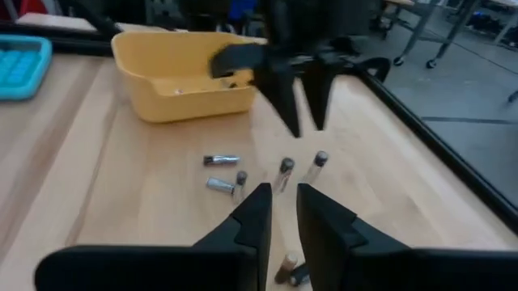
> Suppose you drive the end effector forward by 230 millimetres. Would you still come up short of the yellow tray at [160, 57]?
Yep
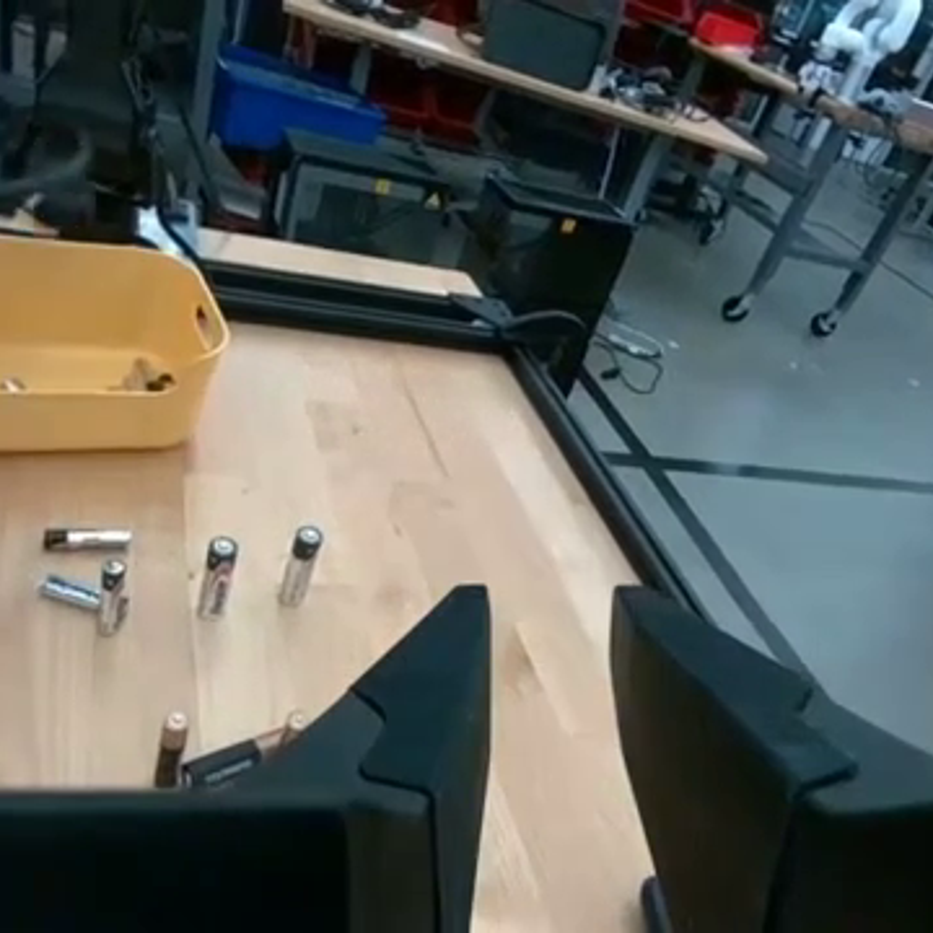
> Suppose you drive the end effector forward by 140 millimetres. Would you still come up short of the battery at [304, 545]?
Yep
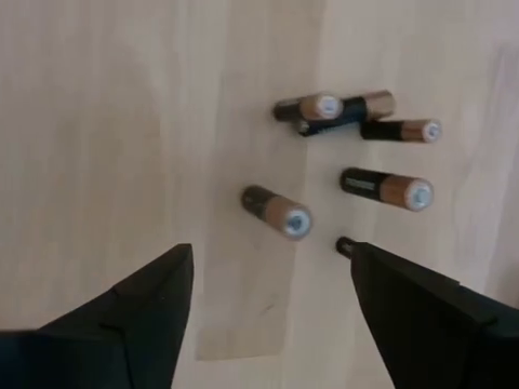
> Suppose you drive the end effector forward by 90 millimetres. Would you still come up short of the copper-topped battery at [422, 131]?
Nope
